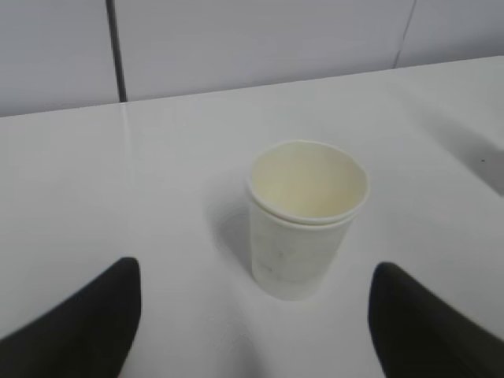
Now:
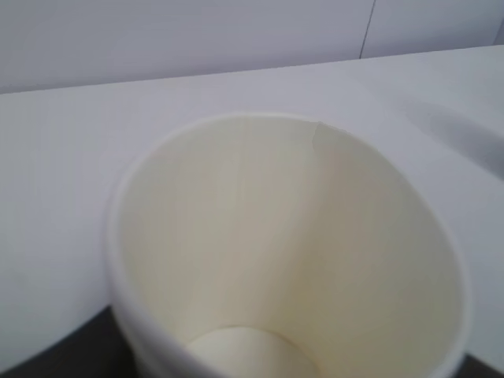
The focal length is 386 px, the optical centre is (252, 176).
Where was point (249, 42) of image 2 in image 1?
[304, 61]
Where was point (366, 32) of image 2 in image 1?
[399, 47]
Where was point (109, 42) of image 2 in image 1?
[210, 66]
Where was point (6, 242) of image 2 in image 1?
[173, 187]
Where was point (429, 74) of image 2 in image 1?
[447, 83]
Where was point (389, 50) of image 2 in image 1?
[420, 59]
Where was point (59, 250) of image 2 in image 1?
[198, 192]
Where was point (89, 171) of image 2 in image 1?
[205, 152]
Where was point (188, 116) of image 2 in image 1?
[260, 118]
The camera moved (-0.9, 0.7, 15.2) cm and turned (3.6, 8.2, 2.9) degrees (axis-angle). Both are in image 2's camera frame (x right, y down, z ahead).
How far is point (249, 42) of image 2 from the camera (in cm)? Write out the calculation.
In image 1: (304, 61)
Lens distortion: small
Corrected for the turn = (304, 61) rotated by (-3.6, -8.2, -2.9) degrees = (243, 87)
Parallax in y = 87 - 42 = 45 px
Pixels from centre = 87 - 176 = -89 px
Depth = (focal length * move down - pixels from centre * move ahead) / parallax = (386 * 0.7 - (-89) * 15.2) / 45 = (270.2 - (-1352.8)) / 45 = 1623 / 45 = 36.1 cm
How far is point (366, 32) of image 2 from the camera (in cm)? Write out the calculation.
In image 1: (399, 47)
Lens distortion: small
Corrected for the turn = (399, 47) rotated by (-3.6, -8.2, -2.9) degrees = (331, 73)
Parallax in y = 73 - 32 = 41 px
Pixels from centre = 73 - 176 = -103 px
Depth = (focal length * move down - pixels from centre * move ahead) / parallax = (386 * 0.7 - (-103) * 15.2) / 41 = (270.2 - (-1565.6)) / 41 = 1835.8 / 41 = 44.8 cm
